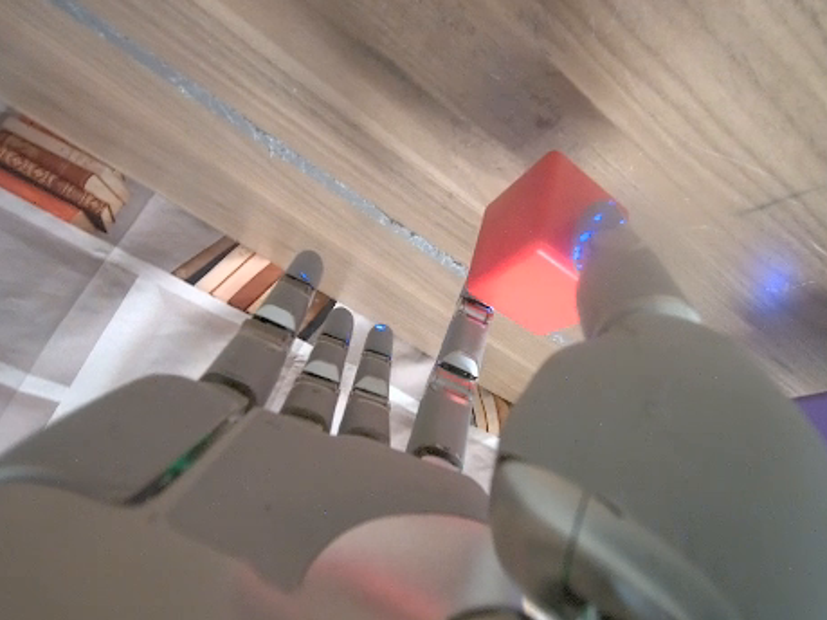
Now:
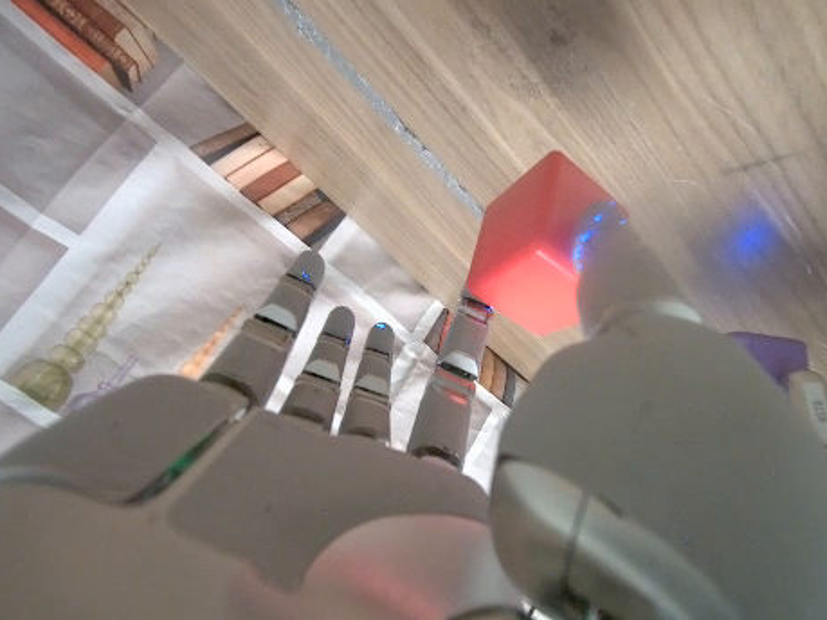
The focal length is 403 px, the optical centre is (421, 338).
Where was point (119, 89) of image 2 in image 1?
[94, 233]
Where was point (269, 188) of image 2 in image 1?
[255, 293]
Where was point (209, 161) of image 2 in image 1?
[193, 281]
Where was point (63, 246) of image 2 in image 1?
[54, 401]
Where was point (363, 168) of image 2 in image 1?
[349, 259]
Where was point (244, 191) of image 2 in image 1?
[231, 302]
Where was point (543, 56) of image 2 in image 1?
[529, 141]
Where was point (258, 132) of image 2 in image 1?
[237, 242]
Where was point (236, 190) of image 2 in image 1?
[223, 302]
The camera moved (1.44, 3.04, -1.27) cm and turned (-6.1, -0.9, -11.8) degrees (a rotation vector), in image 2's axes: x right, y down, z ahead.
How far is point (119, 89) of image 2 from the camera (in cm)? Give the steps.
Match in image 1: (94, 233)
Lens distortion: small, but non-square pixels can throw off triangulation
Estimated depth ≈ 45.4 cm
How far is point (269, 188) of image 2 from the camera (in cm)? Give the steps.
Match in image 1: (255, 293)
Lens distortion: small, but non-square pixels can throw off triangulation
Estimated depth ≈ 52.2 cm
